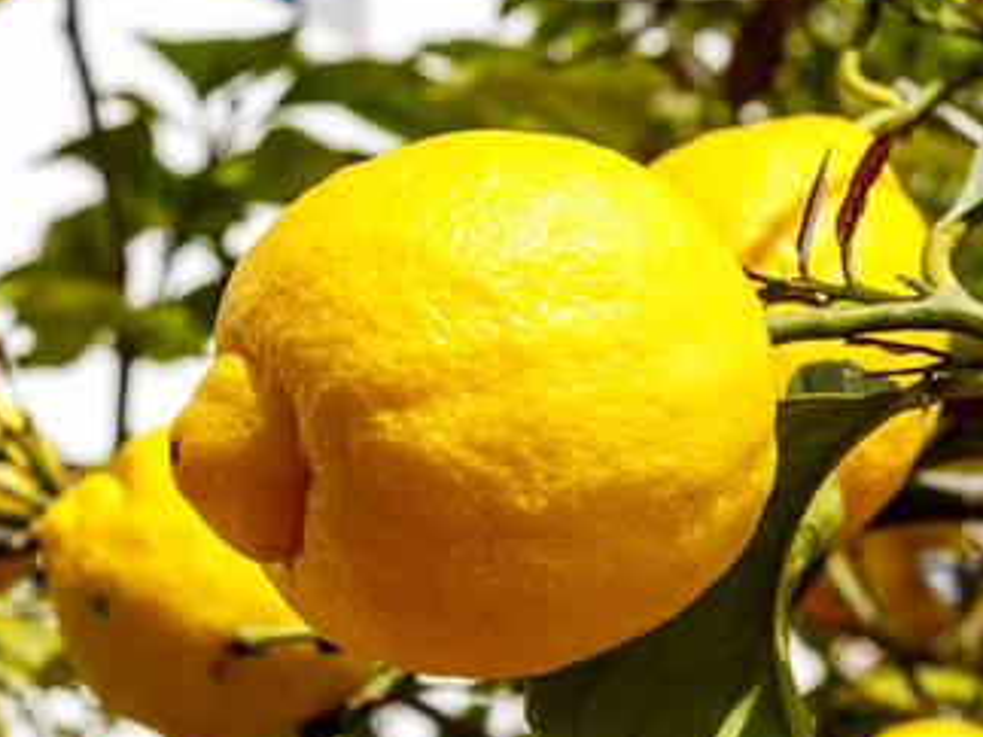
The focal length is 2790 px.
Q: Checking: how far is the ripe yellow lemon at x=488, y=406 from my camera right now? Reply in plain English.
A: It's about 40.8 centimetres away.
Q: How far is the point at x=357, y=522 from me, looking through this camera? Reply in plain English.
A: About 40.9 centimetres from the camera.
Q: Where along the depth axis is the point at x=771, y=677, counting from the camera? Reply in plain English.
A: It's 46.4 centimetres away.
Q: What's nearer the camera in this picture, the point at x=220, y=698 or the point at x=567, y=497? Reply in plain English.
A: The point at x=567, y=497 sits closer.
